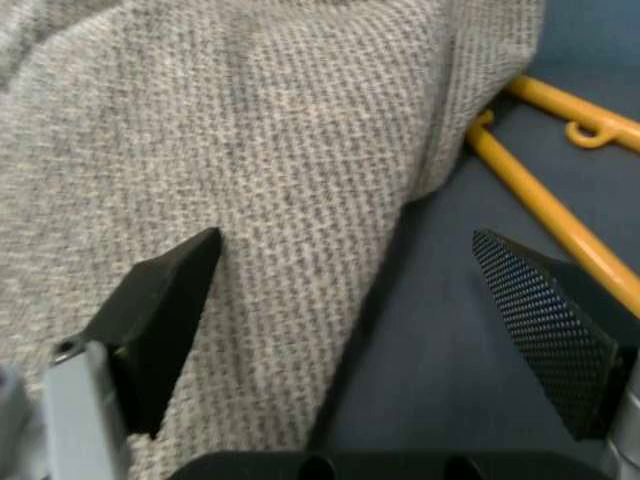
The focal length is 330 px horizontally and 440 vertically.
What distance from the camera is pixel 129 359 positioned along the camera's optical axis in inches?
2.82

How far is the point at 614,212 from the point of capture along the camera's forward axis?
161mm

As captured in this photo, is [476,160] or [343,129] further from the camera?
[476,160]

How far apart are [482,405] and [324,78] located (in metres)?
0.120

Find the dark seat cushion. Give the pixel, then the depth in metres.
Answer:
[440, 330], 0.141 metres

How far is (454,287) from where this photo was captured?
0.495 feet

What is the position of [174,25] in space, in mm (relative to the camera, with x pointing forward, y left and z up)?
(148, 66, 75)

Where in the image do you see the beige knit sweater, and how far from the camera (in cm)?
(250, 150), 13.6 cm

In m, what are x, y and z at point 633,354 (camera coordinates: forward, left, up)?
(0.068, -0.067, -0.018)

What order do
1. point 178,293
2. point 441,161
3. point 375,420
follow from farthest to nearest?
1. point 441,161
2. point 375,420
3. point 178,293

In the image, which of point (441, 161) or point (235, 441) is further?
point (441, 161)

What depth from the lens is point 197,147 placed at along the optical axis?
13.8cm

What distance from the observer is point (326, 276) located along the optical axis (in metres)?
0.126

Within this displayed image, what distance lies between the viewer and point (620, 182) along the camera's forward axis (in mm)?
170

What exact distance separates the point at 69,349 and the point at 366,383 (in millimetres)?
102

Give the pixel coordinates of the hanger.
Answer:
[540, 191]

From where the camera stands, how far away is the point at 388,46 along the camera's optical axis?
0.146 metres

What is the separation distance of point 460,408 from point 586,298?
0.195ft

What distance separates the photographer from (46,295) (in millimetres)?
128
